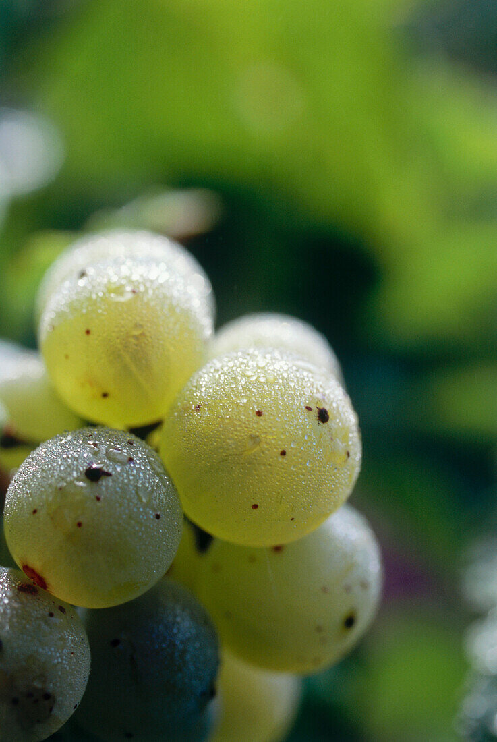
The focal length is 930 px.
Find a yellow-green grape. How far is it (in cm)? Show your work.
Pixel: (261, 446)
Opposite edges: (163, 460), (359, 433)
Span in the image = √((359 - 163)² + (460 - 433)²) = 198 px
Actual span ≈ 1.5 cm
Distance = focal length · actual span / span in the image = 930 · 1.5 / 198 = 7.0 cm
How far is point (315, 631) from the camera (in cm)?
7.7
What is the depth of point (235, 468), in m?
0.067
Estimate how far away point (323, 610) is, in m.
0.077
